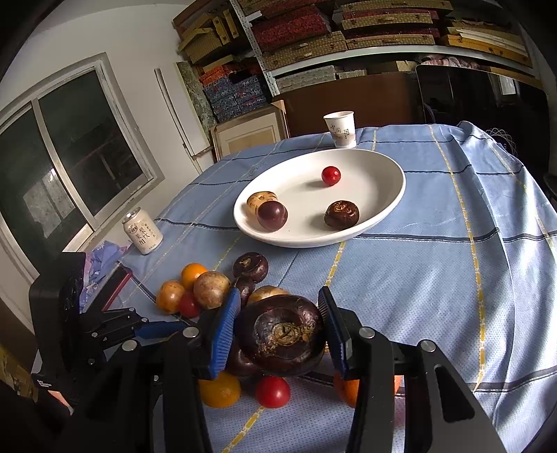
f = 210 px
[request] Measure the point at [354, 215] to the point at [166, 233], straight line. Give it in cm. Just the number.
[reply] 39.3
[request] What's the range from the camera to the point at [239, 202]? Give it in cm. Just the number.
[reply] 32.7
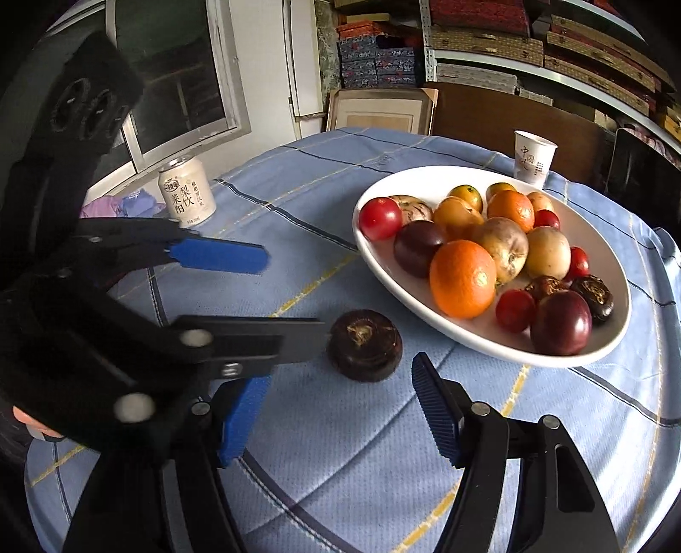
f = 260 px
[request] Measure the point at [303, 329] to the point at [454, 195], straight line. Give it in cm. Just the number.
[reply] 19.1
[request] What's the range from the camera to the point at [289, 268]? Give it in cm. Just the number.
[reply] 21.3
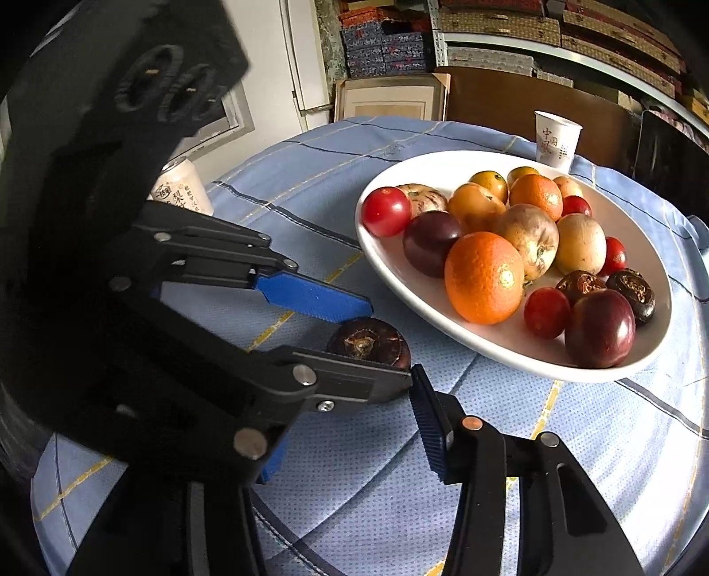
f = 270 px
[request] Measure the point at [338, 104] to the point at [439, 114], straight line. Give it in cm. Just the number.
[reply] 60.2
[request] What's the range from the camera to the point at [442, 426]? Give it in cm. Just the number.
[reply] 7.4
